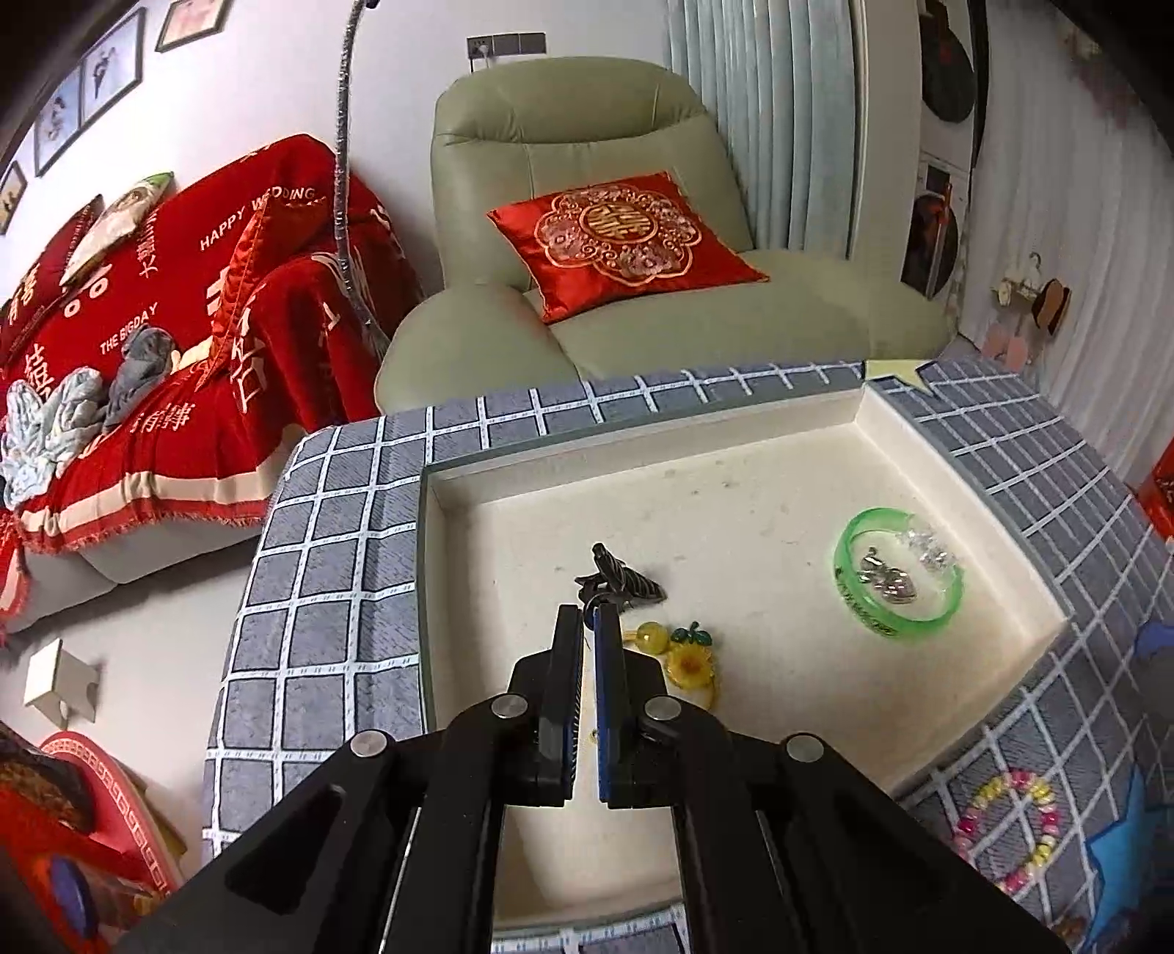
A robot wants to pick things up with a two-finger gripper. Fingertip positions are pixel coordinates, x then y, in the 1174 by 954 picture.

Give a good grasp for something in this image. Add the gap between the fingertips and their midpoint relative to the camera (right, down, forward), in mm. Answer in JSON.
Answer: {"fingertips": [[836, 522], [960, 625]], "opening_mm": 90, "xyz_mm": [155, 36, 188]}

